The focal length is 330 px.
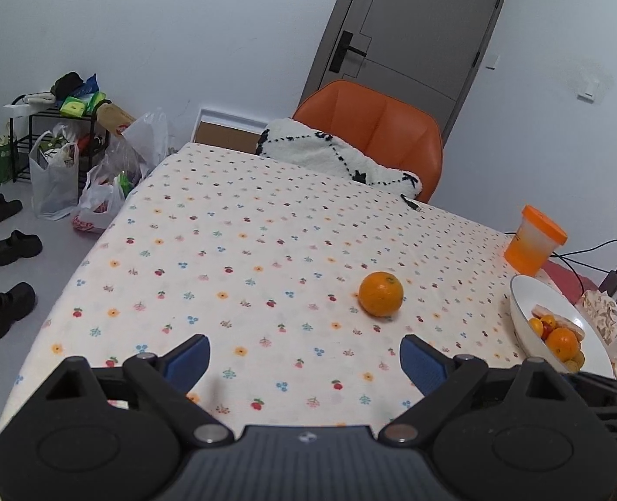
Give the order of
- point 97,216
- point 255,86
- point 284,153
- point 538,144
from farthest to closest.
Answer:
1. point 255,86
2. point 97,216
3. point 538,144
4. point 284,153

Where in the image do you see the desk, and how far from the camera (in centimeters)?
(221,240), 28.7 centimeters

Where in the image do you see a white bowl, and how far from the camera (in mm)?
[528,292], 369 mm

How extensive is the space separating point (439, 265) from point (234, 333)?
288 mm

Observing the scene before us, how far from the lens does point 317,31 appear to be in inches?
53.26

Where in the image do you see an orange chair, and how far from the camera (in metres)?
[379, 128], 0.954 metres

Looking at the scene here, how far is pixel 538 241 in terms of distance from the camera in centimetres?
45.7

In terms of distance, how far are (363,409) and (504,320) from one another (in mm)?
253

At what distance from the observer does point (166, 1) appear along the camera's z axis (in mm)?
1134

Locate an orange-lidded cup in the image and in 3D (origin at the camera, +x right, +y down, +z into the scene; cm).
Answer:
(537, 240), at (39.3, -2.1, 45.8)

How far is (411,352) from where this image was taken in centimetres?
12.9

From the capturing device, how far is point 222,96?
1.491 meters

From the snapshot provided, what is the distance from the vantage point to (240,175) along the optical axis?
1.371 ft

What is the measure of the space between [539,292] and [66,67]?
84.36 inches

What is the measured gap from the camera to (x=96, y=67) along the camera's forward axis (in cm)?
124.7

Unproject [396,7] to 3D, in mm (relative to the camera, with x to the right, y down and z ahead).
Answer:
(449, -1260, 1281)

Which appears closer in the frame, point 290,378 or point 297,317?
point 290,378

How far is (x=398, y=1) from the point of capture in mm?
1262

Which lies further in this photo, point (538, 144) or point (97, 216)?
point (97, 216)

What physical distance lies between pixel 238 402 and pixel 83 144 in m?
1.696

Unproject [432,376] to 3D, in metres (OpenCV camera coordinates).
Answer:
(0.046, 0.047, 0.109)
